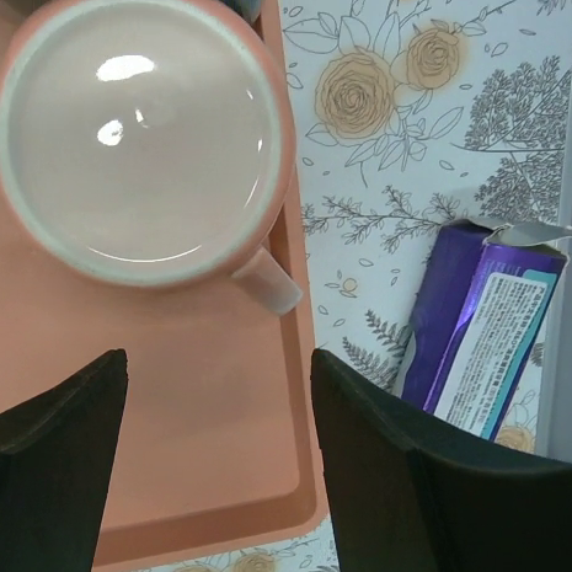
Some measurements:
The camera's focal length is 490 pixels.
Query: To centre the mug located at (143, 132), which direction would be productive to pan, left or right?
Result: left
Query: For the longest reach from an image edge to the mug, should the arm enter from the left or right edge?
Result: right
